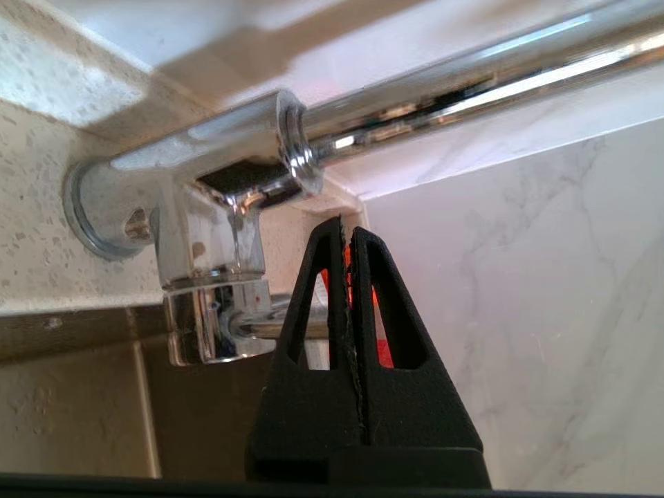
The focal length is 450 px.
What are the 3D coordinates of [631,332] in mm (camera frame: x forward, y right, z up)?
(473, 302, -84)

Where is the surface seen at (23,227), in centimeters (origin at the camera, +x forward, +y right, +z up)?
(18.7, -13.5, 1.0)

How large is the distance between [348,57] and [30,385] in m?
0.383

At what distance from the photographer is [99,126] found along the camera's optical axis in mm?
229

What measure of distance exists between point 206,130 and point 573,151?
0.456 metres

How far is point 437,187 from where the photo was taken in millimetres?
565

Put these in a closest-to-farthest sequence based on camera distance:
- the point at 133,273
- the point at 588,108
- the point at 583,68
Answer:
the point at 583,68 < the point at 133,273 < the point at 588,108

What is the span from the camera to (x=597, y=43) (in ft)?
0.528

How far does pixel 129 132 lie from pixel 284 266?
224mm

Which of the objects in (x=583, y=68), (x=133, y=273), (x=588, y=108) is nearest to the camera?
(x=583, y=68)

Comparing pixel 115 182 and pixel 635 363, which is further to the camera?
pixel 635 363

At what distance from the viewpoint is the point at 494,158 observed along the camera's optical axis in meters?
0.522

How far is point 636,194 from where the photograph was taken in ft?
1.602

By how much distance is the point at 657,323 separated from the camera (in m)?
0.466

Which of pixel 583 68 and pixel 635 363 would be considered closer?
pixel 583 68

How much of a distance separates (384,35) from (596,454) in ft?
1.512

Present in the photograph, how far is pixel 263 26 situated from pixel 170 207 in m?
0.099

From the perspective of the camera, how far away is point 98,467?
16.80 inches

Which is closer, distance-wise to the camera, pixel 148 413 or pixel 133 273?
pixel 133 273

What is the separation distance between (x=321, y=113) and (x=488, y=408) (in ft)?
1.436

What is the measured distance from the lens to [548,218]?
1.689 feet

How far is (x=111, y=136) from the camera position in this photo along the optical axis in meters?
0.240

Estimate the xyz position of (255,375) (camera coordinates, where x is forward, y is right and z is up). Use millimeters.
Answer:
(476, -82, -136)
